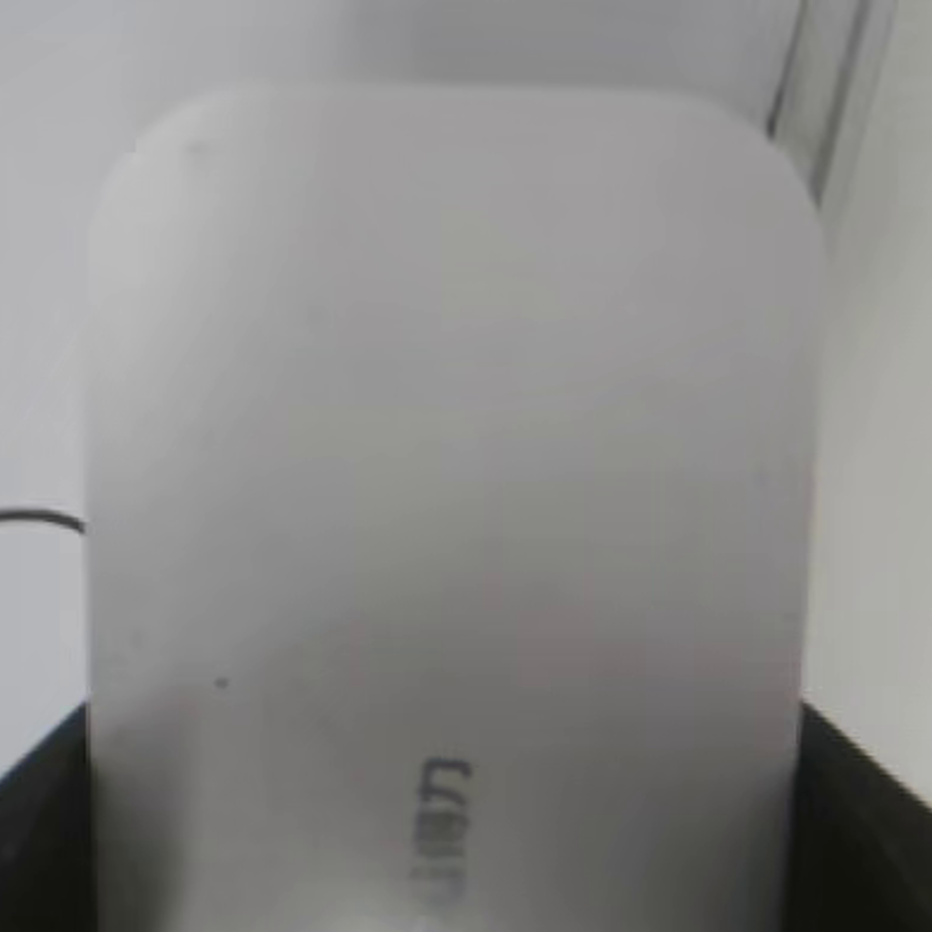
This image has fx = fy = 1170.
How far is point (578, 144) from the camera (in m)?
0.09
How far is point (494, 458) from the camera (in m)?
0.09
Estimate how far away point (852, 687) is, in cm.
25.9
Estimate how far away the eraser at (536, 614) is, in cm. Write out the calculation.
Real size ≈ 5.9 cm
Opposite edges: (91, 614), (804, 614)
Size in pixels = 804 − 91 = 713 px
Depth = focal length × real size / size in pixels = 1170 × 5.9 / 713 = 9.7 cm
